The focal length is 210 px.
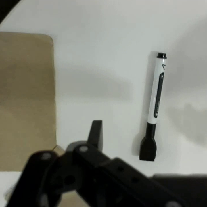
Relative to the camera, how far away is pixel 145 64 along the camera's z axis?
215mm

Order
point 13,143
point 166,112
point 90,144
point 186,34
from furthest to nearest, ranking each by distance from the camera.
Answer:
point 13,143, point 166,112, point 186,34, point 90,144

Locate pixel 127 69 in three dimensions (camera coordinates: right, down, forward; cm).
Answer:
(2.5, -3.5, 21.8)

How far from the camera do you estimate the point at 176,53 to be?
20.9 cm

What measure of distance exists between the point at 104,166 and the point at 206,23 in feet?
0.587

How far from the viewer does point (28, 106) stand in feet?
0.782

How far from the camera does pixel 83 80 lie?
22.5 cm

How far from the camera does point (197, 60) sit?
0.209 m

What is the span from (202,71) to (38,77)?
0.171 meters

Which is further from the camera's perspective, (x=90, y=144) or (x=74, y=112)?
(x=74, y=112)

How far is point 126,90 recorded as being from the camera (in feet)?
0.736

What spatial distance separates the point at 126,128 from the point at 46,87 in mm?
98

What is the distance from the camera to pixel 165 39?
0.675ft

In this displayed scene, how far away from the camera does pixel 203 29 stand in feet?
0.656

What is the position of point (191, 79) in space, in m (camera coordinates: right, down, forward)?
(0.092, -0.025, 0.215)

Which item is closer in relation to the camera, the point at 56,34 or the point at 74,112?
the point at 56,34

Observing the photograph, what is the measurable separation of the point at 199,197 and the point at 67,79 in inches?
6.94
